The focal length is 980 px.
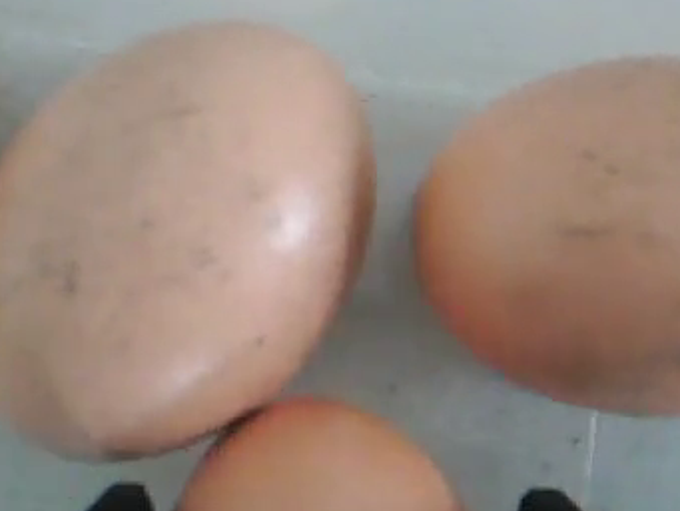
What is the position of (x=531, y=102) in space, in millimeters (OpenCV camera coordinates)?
(21, -17, 110)

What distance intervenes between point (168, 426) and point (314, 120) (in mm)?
35

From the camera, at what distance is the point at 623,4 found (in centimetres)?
14.6

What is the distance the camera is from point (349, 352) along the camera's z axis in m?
0.14

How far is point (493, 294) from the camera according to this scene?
105 millimetres

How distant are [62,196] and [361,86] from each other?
0.06 metres

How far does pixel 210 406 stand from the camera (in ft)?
0.33

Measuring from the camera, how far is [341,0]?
0.477 feet

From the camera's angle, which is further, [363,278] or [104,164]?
[363,278]

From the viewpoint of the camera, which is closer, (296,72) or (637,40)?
(296,72)

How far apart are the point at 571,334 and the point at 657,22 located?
65 mm

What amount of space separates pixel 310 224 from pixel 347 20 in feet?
0.18

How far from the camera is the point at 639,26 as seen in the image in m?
0.15

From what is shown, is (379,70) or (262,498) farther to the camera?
(379,70)

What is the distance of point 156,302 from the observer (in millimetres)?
97

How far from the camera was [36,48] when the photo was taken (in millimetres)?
145

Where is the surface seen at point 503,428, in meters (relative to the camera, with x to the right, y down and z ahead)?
(0.023, 0.025, 0.140)

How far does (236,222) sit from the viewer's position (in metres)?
0.10

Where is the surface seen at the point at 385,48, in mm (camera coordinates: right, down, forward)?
(7, -30, 145)
